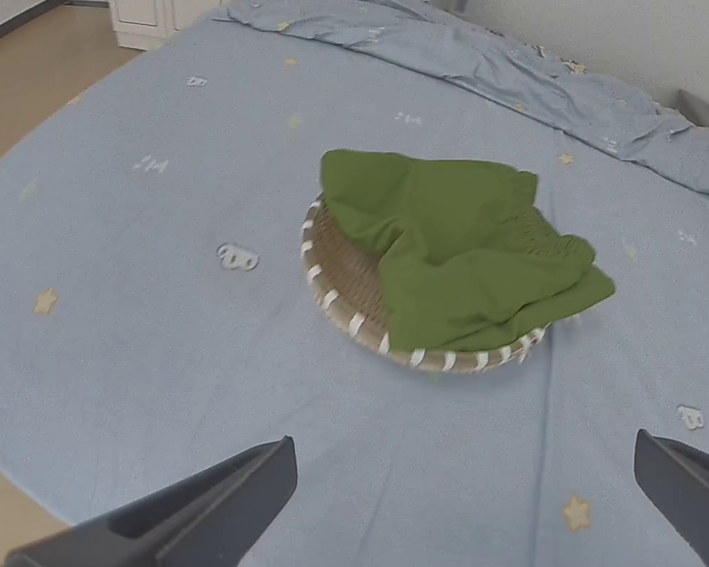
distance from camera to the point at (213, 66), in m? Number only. 0.700
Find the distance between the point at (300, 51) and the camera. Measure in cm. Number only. 76.8
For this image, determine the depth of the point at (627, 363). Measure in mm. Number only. 385
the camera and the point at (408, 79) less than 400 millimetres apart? No
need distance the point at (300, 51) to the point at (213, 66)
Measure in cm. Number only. 19.6
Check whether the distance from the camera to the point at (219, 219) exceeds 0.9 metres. No
